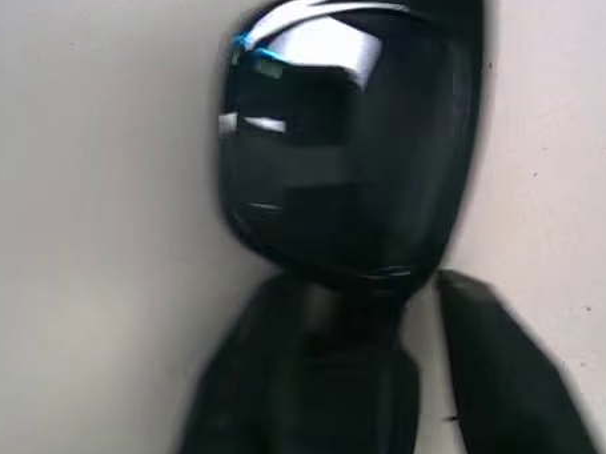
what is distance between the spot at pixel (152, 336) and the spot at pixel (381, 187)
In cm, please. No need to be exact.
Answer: Just about 7 centimetres.
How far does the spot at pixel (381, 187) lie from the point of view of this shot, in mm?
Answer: Somewhere near 110 millimetres.
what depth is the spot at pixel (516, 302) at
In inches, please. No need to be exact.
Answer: The depth is 6 inches.
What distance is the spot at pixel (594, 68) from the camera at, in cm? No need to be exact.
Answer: Around 13 centimetres.
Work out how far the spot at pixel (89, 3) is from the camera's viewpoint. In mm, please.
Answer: Depth: 102 millimetres.
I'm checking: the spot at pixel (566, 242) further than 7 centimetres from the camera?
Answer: Yes.
